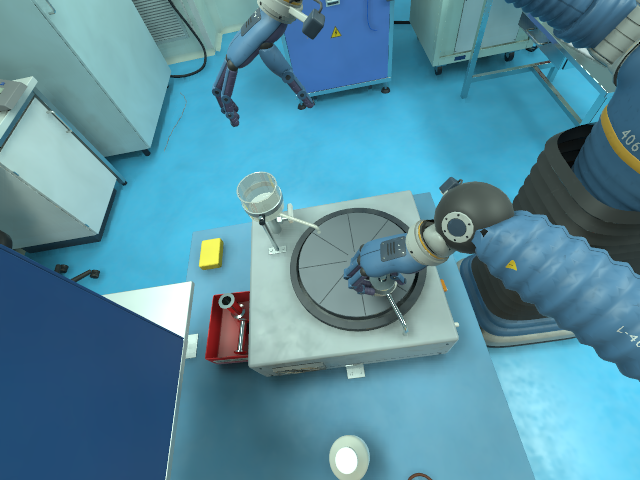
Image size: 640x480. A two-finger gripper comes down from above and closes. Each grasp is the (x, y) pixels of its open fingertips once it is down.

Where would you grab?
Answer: [[338, 442], [358, 477]]

